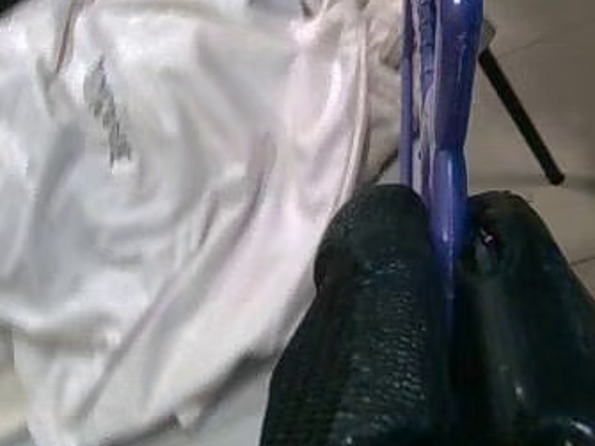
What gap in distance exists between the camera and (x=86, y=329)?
411 mm

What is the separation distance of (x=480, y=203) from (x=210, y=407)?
1.019 feet

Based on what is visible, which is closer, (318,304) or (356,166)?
(318,304)

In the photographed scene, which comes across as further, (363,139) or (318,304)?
(363,139)

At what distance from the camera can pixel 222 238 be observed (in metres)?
0.392

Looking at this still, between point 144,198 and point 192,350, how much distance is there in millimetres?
93

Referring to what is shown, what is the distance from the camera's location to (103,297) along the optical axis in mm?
411

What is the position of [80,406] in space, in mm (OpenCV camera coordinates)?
(-113, 95, 403)

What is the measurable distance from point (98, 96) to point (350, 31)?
15.6 cm

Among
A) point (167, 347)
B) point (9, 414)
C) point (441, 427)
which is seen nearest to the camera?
point (441, 427)

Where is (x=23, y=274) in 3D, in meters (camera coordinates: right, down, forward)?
(-0.157, 0.029, 0.439)

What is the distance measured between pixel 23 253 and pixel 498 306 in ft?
1.337

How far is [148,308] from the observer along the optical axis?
0.392m

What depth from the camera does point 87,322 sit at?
0.410 metres

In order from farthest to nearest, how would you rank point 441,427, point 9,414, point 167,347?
point 9,414 > point 167,347 > point 441,427

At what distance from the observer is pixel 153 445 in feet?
1.247

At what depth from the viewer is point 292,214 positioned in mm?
388

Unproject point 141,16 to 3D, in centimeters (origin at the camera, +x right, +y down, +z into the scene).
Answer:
(-10.3, -13.7, 48.1)

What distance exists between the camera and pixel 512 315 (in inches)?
2.57

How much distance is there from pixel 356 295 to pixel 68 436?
0.376 metres

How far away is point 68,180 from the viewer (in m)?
0.433

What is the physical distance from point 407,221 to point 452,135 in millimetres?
11
